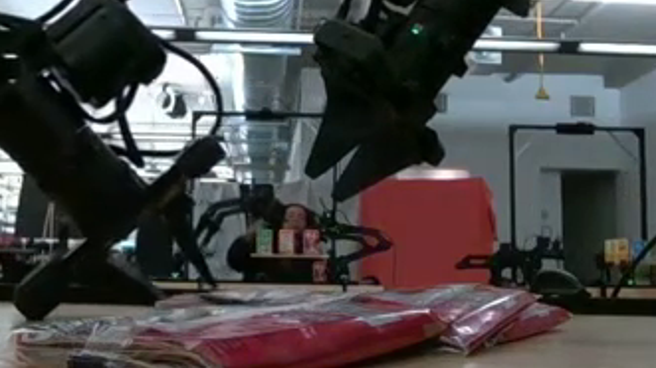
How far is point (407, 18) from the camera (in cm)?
49.9
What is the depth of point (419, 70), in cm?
48.4
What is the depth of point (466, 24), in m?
0.49
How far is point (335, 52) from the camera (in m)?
0.43
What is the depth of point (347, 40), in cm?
43.3
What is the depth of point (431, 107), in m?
0.51
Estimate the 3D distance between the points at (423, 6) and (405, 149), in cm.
11.2
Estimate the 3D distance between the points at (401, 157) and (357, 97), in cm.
8.8
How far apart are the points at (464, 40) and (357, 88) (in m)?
0.10
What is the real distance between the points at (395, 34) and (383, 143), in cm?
9.0
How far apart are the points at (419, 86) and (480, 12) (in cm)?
7.6
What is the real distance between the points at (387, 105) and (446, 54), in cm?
5.9
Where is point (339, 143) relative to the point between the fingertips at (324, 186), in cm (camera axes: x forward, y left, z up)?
-4.2, -0.9, 3.0
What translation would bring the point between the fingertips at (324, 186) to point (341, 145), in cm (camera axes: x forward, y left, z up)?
-4.3, -1.0, 2.9
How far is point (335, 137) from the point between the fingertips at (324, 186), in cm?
5.3
